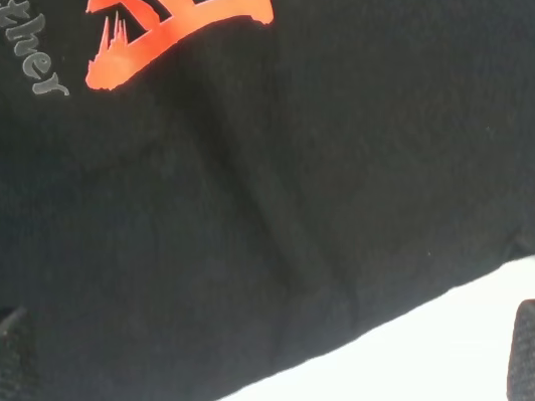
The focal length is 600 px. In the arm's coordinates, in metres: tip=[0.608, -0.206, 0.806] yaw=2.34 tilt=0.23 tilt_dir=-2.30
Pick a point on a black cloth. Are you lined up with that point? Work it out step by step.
Black cloth: at (203, 224)
Spot straight below the gripper: (271, 211)
Error right in the image ≈ -0.023 m
Error up in the image ≈ -0.004 m
Image right, in the arm's axes = (cos(yaw), sin(yaw)) = (cos(2.34), sin(2.34)) = (-0.696, 0.718)
Image up, in the arm's axes = (-sin(yaw), cos(yaw)) = (-0.718, -0.696)
Move = error right × image right + error up × image up = -0.023 × (-0.696, 0.718) + (-0.004) × (-0.718, -0.696) = (0.019, -0.014) m
Goal = tip + move = (0.608, -0.206) + (0.019, -0.014) = (0.627, -0.220) m
Length of the move = √(0.019² + (-0.014)²) = 0.024 m
Lined up (within 0.02 m)? 0.024 ≥ 0.02, so no
